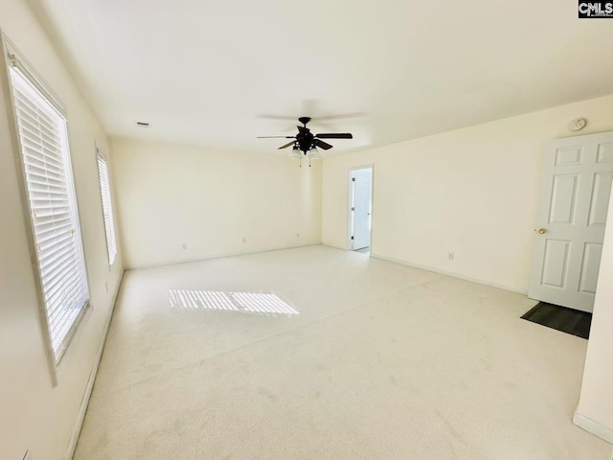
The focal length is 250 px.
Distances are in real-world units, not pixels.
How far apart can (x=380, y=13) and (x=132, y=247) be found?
4844mm

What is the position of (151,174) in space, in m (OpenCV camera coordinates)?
(-2.71, -0.97, 4.44)

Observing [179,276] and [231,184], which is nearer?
[179,276]

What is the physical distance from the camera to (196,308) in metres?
2.98

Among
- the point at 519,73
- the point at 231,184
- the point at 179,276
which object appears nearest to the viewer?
the point at 519,73

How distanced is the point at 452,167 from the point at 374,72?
2.50 m

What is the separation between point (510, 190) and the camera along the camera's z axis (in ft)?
10.9

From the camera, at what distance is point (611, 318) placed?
4.36 ft

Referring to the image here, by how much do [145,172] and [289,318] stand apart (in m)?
3.65

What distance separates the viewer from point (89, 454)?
130 cm

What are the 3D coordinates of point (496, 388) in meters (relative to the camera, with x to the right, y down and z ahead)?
(1.30, 1.09, 1.74)

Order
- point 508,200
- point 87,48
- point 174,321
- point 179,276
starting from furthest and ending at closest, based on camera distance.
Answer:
point 179,276 > point 508,200 > point 174,321 > point 87,48

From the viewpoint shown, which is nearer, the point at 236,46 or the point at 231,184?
the point at 236,46

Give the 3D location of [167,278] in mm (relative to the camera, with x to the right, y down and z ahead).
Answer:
(-2207, 766, 4012)

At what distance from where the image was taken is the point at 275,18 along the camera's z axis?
1479mm

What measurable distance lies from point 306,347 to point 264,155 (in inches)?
174

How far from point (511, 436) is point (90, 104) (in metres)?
4.45

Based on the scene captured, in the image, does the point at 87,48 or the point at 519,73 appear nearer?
the point at 87,48

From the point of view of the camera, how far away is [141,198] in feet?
14.4

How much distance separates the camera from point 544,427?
144 centimetres

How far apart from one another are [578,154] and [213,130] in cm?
448

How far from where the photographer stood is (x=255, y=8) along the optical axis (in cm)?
140

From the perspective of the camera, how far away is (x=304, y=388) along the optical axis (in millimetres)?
1743
